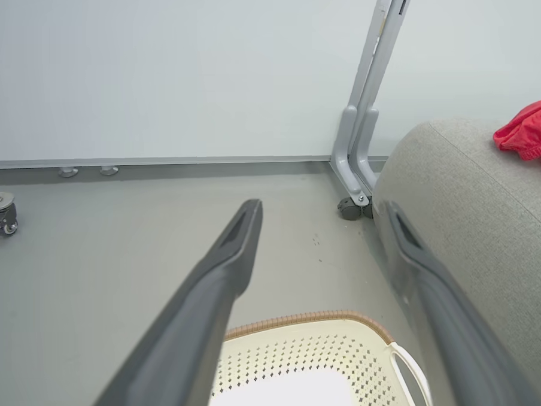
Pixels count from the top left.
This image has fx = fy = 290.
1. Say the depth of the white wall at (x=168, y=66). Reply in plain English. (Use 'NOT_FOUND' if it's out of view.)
That's 60.7 centimeters.
